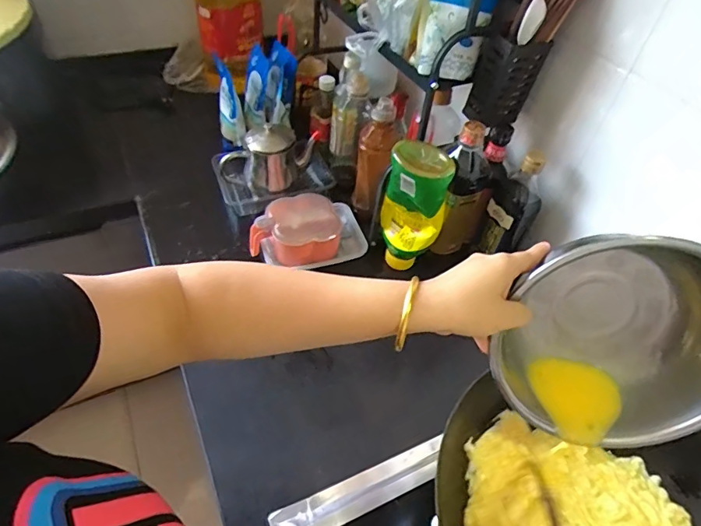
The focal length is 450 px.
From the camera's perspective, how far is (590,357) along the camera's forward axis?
0.459 meters

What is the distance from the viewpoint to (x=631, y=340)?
443 mm

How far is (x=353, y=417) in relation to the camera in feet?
2.087

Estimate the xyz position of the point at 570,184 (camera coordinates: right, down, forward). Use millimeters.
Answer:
(327, -116, 672)

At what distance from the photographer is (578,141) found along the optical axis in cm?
64.5

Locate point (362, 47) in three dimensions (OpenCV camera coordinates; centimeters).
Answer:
(1.9, -34.0, 71.3)

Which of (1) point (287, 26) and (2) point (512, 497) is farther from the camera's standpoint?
(1) point (287, 26)

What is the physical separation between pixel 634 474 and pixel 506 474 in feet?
0.488

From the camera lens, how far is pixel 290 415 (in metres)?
0.636

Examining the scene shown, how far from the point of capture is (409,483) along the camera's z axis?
0.557 meters

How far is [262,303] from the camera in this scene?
0.331 m

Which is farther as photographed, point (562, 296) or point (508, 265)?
point (562, 296)

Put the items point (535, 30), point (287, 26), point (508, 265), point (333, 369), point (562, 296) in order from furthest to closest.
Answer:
1. point (287, 26)
2. point (333, 369)
3. point (535, 30)
4. point (562, 296)
5. point (508, 265)

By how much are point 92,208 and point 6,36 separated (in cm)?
38.7

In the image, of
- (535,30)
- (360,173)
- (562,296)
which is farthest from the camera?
(360,173)

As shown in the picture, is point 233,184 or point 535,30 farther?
point 233,184

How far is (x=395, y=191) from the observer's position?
703 mm

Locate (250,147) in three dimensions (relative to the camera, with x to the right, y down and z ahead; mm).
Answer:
(-187, -216, 845)

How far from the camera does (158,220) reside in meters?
0.922

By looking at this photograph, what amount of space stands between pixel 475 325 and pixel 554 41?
467mm

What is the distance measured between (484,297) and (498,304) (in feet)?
0.051

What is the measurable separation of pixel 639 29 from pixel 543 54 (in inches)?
4.52

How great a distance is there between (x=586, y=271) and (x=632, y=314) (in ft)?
0.205
